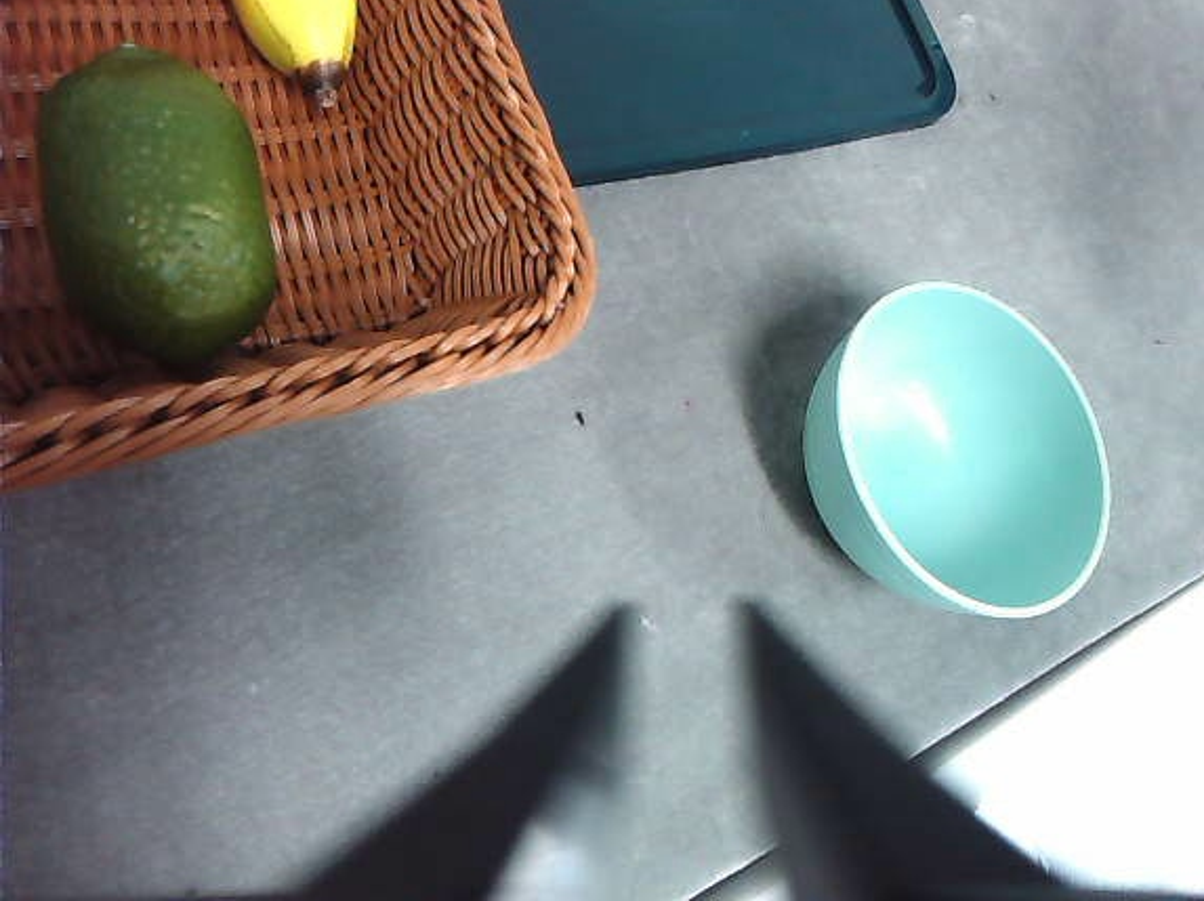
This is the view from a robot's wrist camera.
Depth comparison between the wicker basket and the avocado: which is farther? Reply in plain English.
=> That's the wicker basket.
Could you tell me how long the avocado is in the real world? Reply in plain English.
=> It measures roughly 3.3 in.
